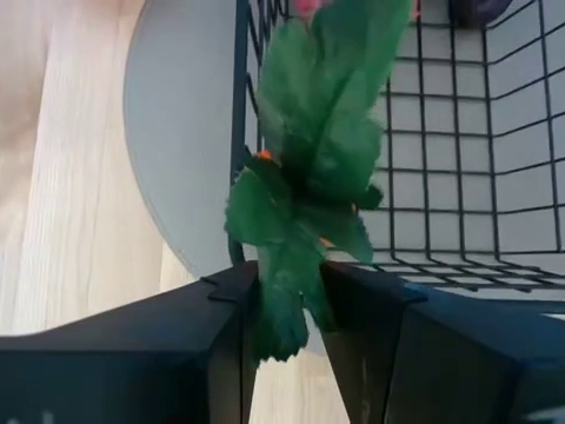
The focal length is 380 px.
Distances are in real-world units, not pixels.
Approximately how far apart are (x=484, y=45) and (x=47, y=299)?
37.3 cm

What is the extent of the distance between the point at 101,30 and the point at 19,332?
220 mm

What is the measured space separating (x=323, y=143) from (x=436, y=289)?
0.127 ft

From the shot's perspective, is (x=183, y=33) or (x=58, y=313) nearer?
(x=58, y=313)

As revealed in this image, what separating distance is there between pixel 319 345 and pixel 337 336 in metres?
0.178

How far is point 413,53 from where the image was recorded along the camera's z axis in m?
0.300

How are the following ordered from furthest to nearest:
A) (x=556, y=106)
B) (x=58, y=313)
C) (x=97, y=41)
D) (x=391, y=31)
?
(x=556, y=106) > (x=97, y=41) > (x=58, y=313) > (x=391, y=31)

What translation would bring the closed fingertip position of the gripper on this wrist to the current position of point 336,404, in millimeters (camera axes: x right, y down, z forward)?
(33, 108, 145)

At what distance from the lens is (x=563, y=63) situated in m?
0.317

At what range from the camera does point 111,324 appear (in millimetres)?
50

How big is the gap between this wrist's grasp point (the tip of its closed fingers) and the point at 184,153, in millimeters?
182

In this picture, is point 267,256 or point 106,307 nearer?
point 267,256

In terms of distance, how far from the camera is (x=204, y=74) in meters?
0.276

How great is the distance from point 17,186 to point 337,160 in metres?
0.251

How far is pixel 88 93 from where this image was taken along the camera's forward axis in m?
0.264

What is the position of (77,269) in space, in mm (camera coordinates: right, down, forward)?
(-138, 38, 245)

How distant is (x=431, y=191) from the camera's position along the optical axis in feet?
0.933

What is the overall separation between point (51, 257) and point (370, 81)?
0.802ft

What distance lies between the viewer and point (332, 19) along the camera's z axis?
0.079 m

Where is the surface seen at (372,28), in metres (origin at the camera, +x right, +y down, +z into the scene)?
(0.018, -0.037, 0.079)

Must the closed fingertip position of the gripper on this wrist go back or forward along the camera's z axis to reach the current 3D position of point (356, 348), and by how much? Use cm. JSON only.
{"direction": "back", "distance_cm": 2.9}

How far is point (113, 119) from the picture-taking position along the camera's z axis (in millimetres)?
264

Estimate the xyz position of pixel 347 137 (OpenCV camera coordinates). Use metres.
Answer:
(0.015, -0.017, 0.088)

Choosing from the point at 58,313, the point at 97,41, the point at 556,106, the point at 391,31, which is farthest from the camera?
the point at 556,106

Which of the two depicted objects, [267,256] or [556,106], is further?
[556,106]

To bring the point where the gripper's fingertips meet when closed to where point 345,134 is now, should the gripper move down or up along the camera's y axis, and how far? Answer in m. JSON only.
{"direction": "up", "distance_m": 0.037}

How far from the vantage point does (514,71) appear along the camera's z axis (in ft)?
1.018
